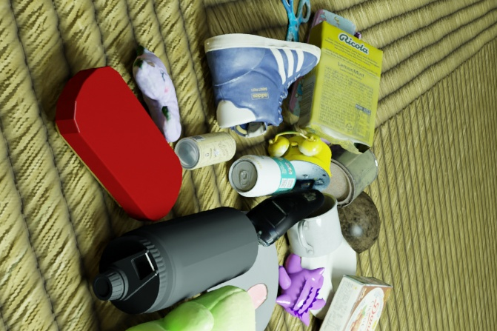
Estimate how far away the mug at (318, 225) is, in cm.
99.9
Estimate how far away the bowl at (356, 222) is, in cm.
114.9
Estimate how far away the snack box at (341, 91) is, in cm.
103.2
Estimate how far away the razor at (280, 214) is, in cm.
93.0
